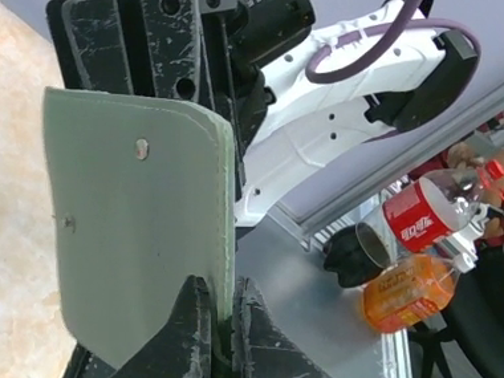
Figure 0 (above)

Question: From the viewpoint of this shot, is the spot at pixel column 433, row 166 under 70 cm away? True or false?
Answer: false

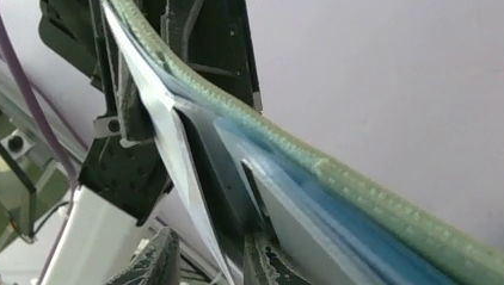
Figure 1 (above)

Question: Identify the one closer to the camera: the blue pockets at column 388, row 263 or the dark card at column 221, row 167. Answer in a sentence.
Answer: Between the blue pockets at column 388, row 263 and the dark card at column 221, row 167, the one more in the foreground is the blue pockets.

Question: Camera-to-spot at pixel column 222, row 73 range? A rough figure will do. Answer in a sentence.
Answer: The distance from the camera to the spot at pixel column 222, row 73 is 23 cm.

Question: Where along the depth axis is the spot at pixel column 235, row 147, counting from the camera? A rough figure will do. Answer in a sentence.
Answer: Along the camera's viewing axis, the spot at pixel column 235, row 147 is 12 cm out.

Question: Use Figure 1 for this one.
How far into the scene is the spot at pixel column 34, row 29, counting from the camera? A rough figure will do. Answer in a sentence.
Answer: In camera coordinates, the spot at pixel column 34, row 29 has a depth of 71 cm.

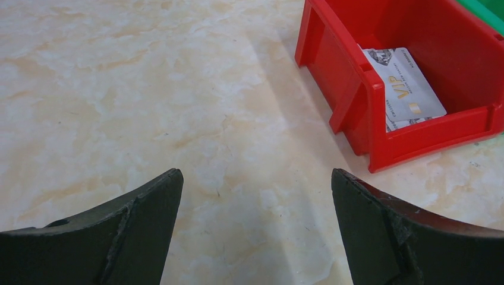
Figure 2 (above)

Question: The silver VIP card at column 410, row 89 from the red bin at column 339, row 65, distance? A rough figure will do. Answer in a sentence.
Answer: The estimated distance from the red bin at column 339, row 65 to the silver VIP card at column 410, row 89 is 8 cm.

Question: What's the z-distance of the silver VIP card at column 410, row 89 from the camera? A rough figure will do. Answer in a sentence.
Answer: The z-distance from the camera to the silver VIP card at column 410, row 89 is 24 cm.

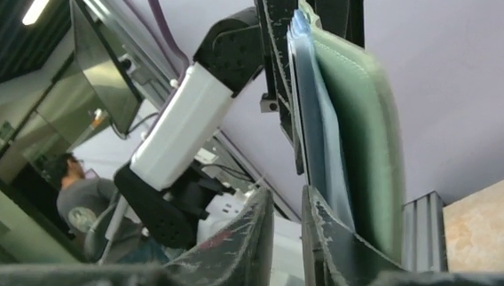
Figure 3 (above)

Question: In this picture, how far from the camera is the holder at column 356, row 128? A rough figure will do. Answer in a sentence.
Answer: From the lens, the holder at column 356, row 128 is about 11 cm away.

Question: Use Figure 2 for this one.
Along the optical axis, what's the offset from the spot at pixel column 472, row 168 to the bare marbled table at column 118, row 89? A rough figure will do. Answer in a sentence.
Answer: The depth offset of the bare marbled table at column 118, row 89 relative to the spot at pixel column 472, row 168 is 4 cm.

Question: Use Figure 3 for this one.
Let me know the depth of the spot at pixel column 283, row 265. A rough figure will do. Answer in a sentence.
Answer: The photo places the spot at pixel column 283, row 265 at a depth of 48 cm.

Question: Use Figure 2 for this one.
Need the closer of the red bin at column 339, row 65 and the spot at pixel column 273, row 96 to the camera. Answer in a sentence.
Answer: Looking at the red bin at column 339, row 65 and the spot at pixel column 273, row 96, what sits nearer the lens is the red bin at column 339, row 65.

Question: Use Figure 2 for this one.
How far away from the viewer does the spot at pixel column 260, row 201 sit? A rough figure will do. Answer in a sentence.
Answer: From the lens, the spot at pixel column 260, row 201 is about 21 cm away.

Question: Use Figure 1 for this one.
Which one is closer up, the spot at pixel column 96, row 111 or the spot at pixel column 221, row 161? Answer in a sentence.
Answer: Depth-wise, of the spot at pixel column 96, row 111 and the spot at pixel column 221, row 161, the nearer is the spot at pixel column 221, row 161.

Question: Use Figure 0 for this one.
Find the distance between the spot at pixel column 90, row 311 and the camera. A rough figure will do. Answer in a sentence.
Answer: The scene depth at the spot at pixel column 90, row 311 is 19 cm.

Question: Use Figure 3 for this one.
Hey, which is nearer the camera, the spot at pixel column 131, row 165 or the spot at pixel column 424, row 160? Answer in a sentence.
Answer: The nearer to the camera, of the spot at pixel column 131, row 165 and the spot at pixel column 424, row 160, is the spot at pixel column 131, row 165.

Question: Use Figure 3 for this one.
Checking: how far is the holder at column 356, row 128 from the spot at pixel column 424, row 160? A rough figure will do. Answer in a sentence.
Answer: Measured in 3D, the distance from the holder at column 356, row 128 to the spot at pixel column 424, row 160 is 67 cm.

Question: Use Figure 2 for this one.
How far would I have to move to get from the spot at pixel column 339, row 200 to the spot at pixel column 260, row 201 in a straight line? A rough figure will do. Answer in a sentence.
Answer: The vector from the spot at pixel column 339, row 200 to the spot at pixel column 260, row 201 has a length of 8 cm.

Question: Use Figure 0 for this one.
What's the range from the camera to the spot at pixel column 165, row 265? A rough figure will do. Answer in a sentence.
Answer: The spot at pixel column 165, row 265 appears at a camera distance of 15 cm.

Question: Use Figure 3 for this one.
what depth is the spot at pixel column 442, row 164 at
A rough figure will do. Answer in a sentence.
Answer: Relative to the camera, the spot at pixel column 442, row 164 sits at a depth of 69 cm.

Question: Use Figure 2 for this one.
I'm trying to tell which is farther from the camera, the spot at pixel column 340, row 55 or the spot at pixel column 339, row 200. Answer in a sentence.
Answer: For the spot at pixel column 340, row 55 versus the spot at pixel column 339, row 200, the deeper object is the spot at pixel column 340, row 55.

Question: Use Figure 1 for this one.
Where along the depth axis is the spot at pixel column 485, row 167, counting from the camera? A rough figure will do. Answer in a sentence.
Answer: Along the camera's viewing axis, the spot at pixel column 485, row 167 is 63 cm out.

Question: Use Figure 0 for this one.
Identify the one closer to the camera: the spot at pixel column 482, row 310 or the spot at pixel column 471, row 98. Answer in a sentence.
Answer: In the depth comparison of the spot at pixel column 482, row 310 and the spot at pixel column 471, row 98, the closer one is the spot at pixel column 471, row 98.

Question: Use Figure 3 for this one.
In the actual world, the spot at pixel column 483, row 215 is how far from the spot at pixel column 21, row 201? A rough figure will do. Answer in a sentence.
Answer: The spot at pixel column 483, row 215 and the spot at pixel column 21, row 201 are 514 cm apart.

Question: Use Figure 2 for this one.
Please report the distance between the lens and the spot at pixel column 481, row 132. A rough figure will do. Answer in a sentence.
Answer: The spot at pixel column 481, row 132 has a depth from the camera of 20 cm.

